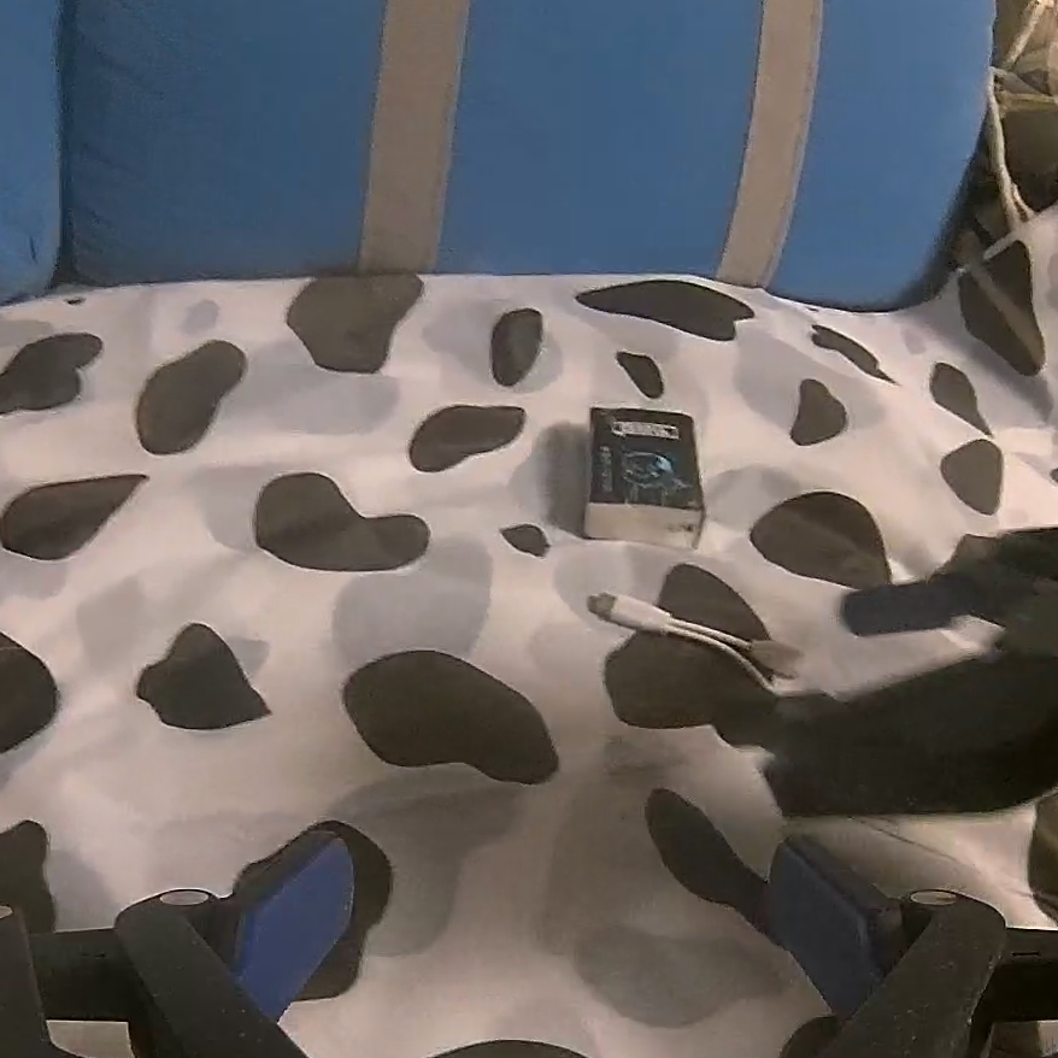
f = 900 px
**Question:** Does the small black box fit in 2.2 cm of space side to side? (Y/N)
**Answer:** N.

**Question:** From this vantage point, how far off is the cow-print blanket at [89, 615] (cm)? Roughly is fine.
**Answer:** Approx. 30 cm.

**Question:** Quick one: depth of the blue cushions (cm)? Roughly is fine.
**Answer:** Approx. 40 cm.

**Question:** Find the distance between the small black box and the camera. Report lengths in cm. Roughly is fine.
**Answer:** Approx. 38 cm.

